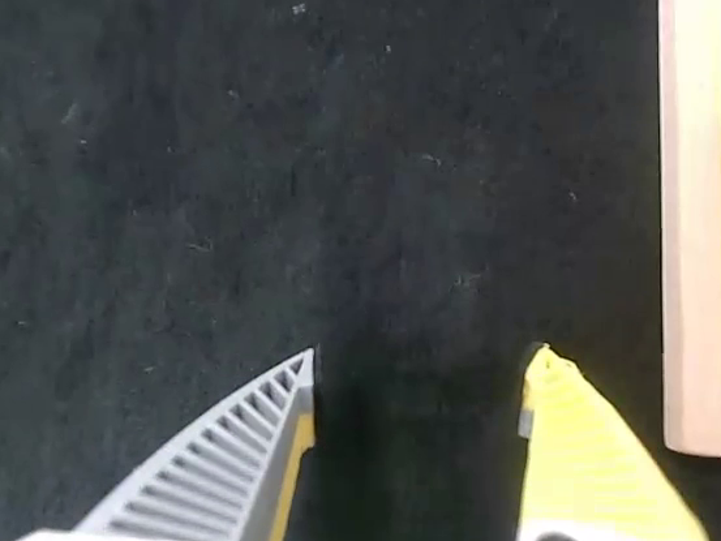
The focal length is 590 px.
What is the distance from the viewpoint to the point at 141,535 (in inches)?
3.01

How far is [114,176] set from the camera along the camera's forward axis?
147 millimetres

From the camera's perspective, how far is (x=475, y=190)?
0.471 feet

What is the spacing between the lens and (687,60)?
141 millimetres

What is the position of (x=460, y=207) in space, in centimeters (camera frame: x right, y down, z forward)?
(2.4, -1.5, 14.3)

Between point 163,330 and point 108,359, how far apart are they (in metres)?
0.01

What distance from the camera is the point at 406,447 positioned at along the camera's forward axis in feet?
0.45

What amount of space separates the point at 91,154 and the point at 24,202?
2.1 cm

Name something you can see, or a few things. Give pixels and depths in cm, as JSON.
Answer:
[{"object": "black worktop", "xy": [274, 154], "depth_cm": 14.6}, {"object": "tray", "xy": [694, 218], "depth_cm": 13.7}]

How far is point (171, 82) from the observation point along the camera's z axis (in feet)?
0.49

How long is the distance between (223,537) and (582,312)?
9.7cm

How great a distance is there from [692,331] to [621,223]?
0.03m

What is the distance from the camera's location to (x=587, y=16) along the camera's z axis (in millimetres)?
147

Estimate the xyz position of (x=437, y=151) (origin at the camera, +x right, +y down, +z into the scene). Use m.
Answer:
(0.019, -0.029, 0.145)

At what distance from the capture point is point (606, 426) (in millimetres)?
99
